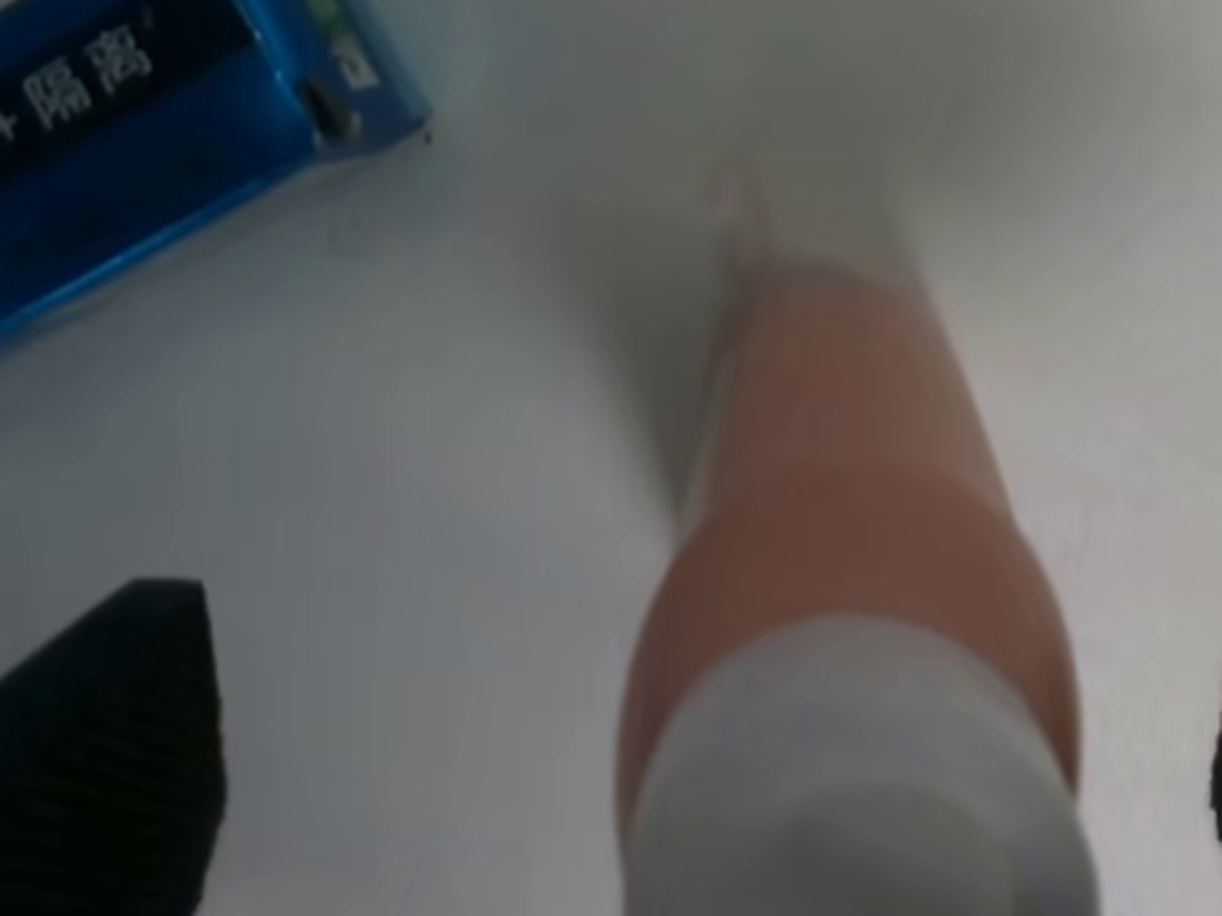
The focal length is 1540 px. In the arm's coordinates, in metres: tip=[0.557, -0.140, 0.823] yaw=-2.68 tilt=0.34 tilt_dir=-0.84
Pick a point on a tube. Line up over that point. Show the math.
Tube: pixel (853, 537)
Going straight down, the gripper lands at: (725, 694)
Error right in the image ≈ 0.009 m
Error up in the image ≈ 0.016 m
Image right, in the arm's axes = (cos(yaw), sin(yaw)) = (cos(-2.68), sin(-2.68)) = (-0.895, -0.445)
Image up, in the arm's axes = (-sin(yaw), cos(yaw)) = (0.445, -0.895)
Move = error right × image right + error up × image up = 0.009 × (-0.895, -0.445) + 0.016 × (0.445, -0.895) = (-0.001, -0.018) m
New position = tip + move = (0.557, -0.140) + (-0.001, -0.018) = (0.556, -0.158) m
Length of the move = √((-0.001)² + (-0.018)²) = 0.018 m
Lined up to begin with (within 0.02 m)? 0.018 < 0.02, so yes
